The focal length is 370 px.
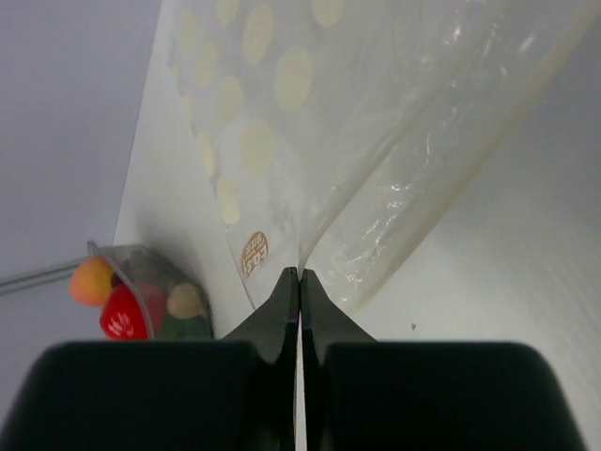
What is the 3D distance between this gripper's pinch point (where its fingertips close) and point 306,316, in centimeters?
5.4

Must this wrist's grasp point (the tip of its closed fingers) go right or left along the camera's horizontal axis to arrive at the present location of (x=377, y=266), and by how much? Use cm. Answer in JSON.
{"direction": "right", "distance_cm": 4.9}

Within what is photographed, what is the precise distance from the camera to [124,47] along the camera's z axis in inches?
16.70

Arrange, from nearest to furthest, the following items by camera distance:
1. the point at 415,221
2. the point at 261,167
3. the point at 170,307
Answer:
the point at 415,221 < the point at 261,167 < the point at 170,307

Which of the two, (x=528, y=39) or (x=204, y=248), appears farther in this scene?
(x=204, y=248)

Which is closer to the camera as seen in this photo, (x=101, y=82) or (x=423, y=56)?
(x=423, y=56)

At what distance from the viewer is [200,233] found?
453mm

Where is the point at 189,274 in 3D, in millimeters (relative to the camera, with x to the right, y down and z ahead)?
(-162, 64, 517)

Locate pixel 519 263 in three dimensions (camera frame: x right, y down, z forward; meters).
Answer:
(0.101, 0.016, 0.171)

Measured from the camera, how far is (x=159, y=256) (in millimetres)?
575

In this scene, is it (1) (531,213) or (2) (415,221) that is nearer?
(1) (531,213)

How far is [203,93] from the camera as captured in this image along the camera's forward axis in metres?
0.373

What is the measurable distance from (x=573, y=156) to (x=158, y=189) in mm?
510

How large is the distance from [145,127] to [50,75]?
5.06 inches

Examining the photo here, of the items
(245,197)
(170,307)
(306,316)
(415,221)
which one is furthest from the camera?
(170,307)

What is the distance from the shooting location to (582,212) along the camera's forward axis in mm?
147

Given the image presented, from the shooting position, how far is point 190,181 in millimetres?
444

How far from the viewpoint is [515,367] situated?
0.033 meters

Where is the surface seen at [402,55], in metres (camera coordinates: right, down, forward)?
(0.052, -0.092, 0.193)

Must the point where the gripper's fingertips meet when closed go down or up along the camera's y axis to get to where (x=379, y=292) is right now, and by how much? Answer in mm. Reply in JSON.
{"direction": "down", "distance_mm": 22}

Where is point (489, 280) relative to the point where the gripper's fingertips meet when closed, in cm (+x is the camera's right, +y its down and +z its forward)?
(9.5, 0.6, 3.4)

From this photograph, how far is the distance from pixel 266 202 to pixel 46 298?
775mm

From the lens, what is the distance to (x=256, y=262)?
358 mm

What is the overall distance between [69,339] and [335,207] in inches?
32.82

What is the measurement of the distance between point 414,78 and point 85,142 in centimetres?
51.4

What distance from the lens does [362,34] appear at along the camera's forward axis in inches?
8.33

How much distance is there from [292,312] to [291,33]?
22.5 centimetres
